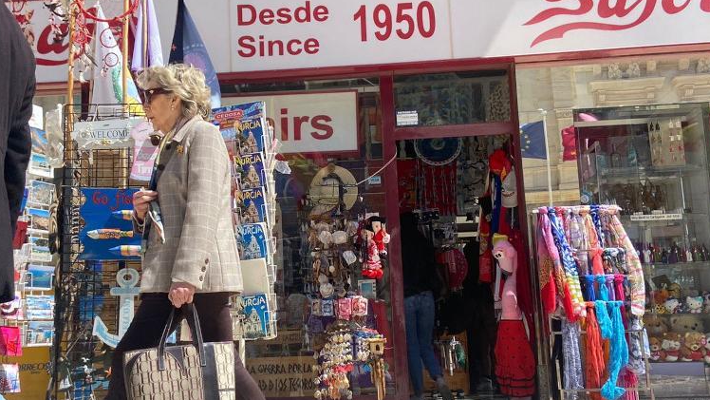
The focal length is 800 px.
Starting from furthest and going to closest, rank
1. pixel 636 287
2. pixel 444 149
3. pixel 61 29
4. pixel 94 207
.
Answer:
pixel 444 149 → pixel 636 287 → pixel 61 29 → pixel 94 207

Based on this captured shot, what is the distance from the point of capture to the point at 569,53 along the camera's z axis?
682 cm

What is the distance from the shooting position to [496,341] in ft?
23.0

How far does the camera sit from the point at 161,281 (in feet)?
10.8

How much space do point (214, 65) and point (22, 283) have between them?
2.94m

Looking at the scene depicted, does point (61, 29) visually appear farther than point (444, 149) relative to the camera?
No

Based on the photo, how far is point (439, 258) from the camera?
26.6 ft

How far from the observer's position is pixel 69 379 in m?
4.24

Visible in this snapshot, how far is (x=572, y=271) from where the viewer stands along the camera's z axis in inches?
244

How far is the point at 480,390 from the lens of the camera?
26.3ft

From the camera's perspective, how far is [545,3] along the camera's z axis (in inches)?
270

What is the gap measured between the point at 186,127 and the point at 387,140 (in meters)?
3.61

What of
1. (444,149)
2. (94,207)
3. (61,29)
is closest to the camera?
(94,207)

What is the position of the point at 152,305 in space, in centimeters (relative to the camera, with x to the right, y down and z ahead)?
(-85, 44, 328)

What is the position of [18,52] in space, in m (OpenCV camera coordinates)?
(-1.07, -0.47, 2.48)

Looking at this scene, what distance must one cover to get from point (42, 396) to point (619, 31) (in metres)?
5.47

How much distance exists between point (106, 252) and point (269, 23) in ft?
10.5

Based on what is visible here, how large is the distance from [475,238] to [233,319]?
4165 mm

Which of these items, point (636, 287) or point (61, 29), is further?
point (636, 287)

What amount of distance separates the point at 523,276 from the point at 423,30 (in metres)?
2.26

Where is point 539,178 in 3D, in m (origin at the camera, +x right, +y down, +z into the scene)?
(1.54, -0.18, 6.79)

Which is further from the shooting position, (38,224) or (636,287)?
(636,287)

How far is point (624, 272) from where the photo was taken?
6.34 m
